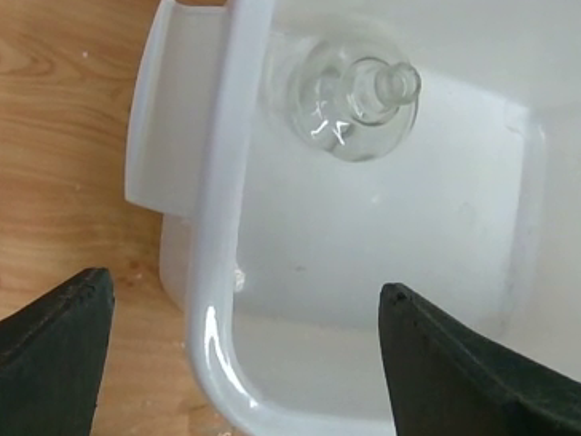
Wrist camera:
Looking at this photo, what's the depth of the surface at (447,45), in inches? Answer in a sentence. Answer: It's roughly 15.8 inches from the lens.
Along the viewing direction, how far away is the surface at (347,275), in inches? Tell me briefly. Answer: 16.8 inches, roughly.
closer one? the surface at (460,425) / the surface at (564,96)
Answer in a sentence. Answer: The surface at (460,425) is closest.
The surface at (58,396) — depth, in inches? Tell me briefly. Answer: 4.2 inches.
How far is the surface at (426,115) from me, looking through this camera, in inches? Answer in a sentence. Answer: I'd estimate 17.8 inches.
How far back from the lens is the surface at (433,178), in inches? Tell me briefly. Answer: Estimated at 17.9 inches.
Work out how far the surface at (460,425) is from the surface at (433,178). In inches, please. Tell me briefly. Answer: About 14.6 inches, straight-line.
